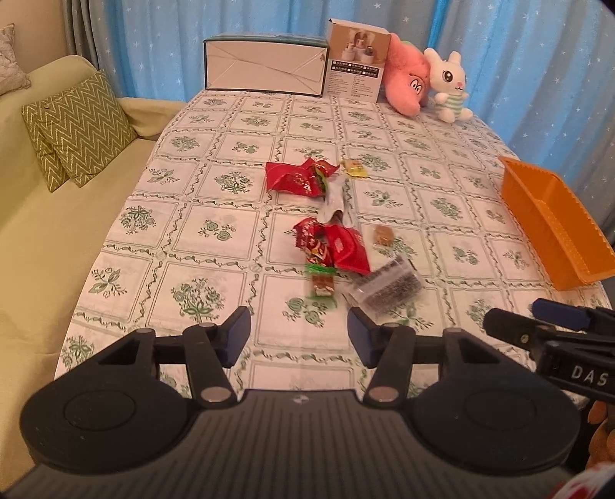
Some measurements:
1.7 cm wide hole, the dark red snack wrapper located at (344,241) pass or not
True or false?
False.

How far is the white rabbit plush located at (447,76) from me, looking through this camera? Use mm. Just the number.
526

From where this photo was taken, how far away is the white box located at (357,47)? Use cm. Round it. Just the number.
52

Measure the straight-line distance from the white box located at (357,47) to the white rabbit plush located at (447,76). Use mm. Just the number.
222

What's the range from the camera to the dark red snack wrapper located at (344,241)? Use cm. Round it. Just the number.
28

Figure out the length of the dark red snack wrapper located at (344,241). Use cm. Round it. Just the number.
5

